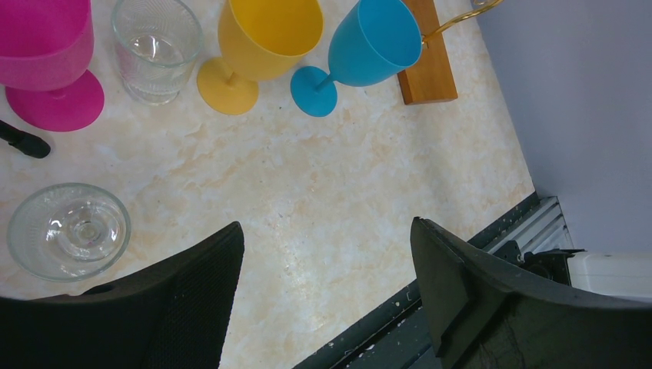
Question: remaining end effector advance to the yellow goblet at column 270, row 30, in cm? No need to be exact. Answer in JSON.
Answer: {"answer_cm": 25}

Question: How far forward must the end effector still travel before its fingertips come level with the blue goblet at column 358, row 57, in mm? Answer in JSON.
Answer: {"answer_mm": 233}

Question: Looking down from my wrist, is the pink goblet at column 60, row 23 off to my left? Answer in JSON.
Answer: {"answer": true}

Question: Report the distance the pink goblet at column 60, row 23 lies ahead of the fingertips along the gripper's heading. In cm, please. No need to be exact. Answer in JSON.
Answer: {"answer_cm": 15}

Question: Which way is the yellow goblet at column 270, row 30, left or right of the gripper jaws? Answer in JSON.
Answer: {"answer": "left"}

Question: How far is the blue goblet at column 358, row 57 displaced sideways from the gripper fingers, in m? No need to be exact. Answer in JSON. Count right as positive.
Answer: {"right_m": 0.03}

